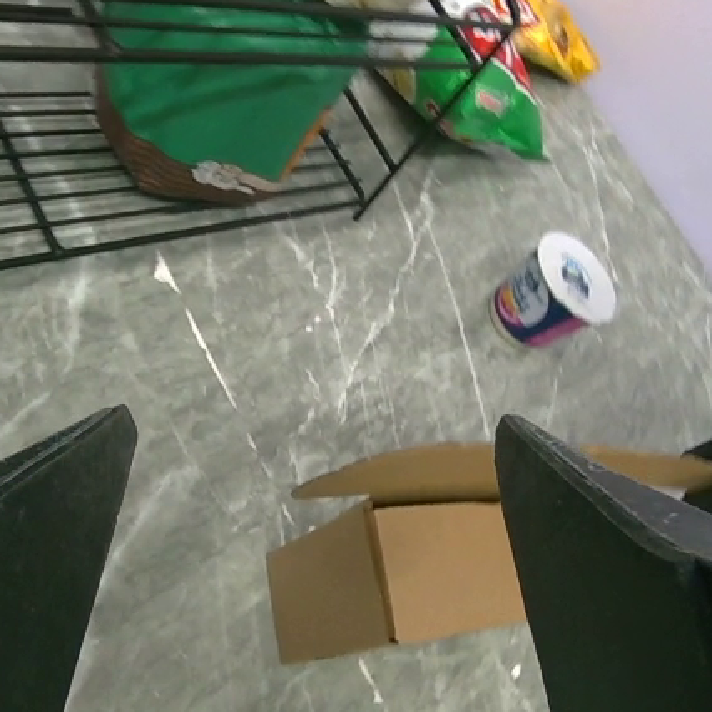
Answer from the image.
Suppose a robot must pull the yogurt cup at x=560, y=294, not push it, so it lines up with the image centre. Which side of the yogurt cup should the gripper hold, left or right?
=> Left
Were the cardboard lid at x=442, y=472 swapped with the yogurt cup, would the cardboard lid move toward the left side of the frame?
=> No
Flicking between left and right images of a stereo camera here, which would appear to jump less: the yogurt cup or the cardboard lid?
=> The yogurt cup
Which would a tape measure from the camera show a bigger reading for, the cardboard lid or the yogurt cup?
=> The yogurt cup
Which has less clearance from the photo's top edge, the yogurt cup or the cardboard lid?
=> The yogurt cup
